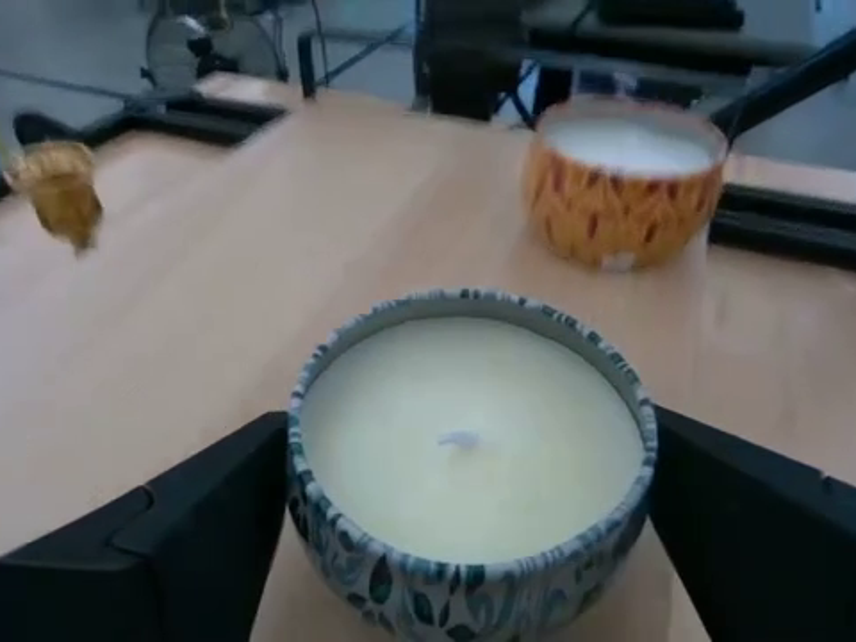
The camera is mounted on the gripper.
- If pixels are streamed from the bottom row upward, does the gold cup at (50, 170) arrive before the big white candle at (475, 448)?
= no
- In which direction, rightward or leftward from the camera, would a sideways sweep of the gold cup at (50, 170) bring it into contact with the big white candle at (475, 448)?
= rightward
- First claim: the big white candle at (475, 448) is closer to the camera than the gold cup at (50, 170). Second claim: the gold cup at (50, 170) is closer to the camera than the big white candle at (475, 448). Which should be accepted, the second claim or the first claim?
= the first claim
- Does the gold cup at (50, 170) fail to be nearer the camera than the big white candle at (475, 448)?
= yes
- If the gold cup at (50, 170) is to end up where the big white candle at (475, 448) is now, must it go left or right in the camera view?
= right
